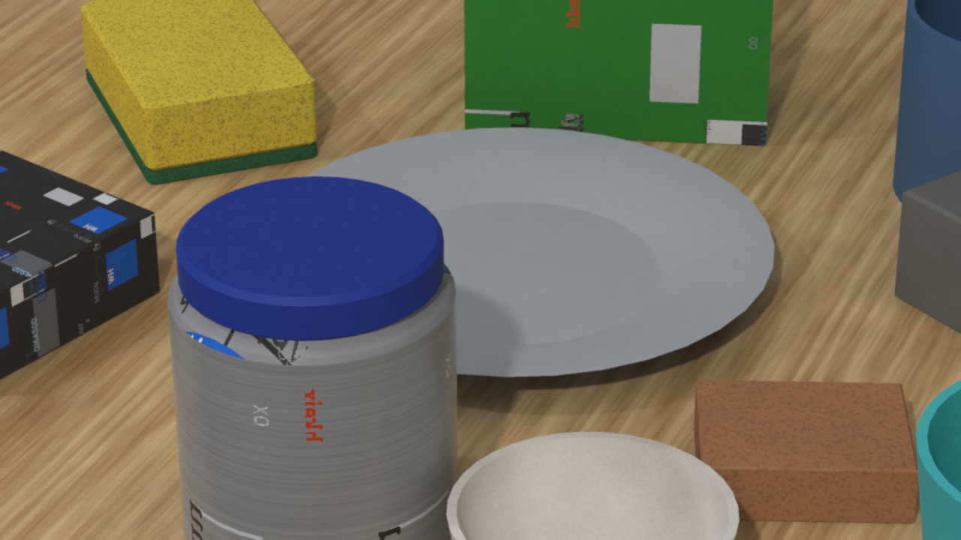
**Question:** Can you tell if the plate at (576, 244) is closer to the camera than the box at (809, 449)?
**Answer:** no

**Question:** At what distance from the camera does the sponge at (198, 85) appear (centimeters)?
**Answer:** 109.3 centimeters

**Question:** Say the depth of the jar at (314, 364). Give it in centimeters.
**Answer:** 80.0 centimeters

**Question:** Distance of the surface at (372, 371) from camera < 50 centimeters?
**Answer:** no

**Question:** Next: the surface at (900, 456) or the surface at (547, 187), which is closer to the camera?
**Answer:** the surface at (900, 456)

